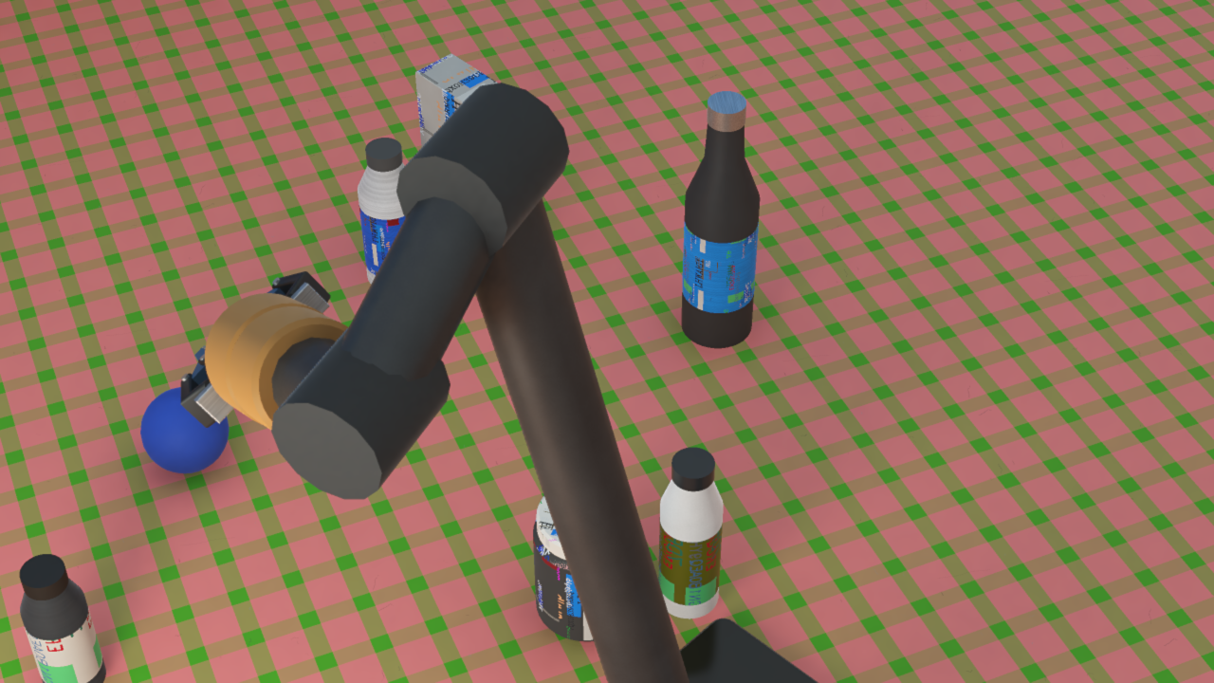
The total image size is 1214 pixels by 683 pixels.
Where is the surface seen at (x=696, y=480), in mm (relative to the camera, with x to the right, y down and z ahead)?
(61, 95, 1325)

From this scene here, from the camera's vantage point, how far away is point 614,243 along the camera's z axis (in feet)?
5.661

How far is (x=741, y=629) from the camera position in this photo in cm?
139.7

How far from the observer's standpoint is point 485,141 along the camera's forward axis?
0.907m

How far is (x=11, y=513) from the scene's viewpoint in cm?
149.2

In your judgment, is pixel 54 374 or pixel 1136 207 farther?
pixel 1136 207

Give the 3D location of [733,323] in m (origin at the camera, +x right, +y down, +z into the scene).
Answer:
(0.105, -0.015, 1.609)

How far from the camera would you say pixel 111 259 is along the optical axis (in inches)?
67.39

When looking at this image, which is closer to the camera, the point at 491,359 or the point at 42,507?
the point at 42,507

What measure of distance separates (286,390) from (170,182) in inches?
35.12

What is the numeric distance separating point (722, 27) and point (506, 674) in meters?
0.836

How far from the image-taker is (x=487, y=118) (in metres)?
0.920

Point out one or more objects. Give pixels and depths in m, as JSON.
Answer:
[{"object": "bottle", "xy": [59, 623], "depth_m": 1.308}]

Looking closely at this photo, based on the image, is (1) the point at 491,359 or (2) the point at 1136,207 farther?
(2) the point at 1136,207

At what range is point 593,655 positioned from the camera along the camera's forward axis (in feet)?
4.560

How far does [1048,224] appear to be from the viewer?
5.718 feet

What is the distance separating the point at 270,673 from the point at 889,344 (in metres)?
0.585

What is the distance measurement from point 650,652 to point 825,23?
1029 mm
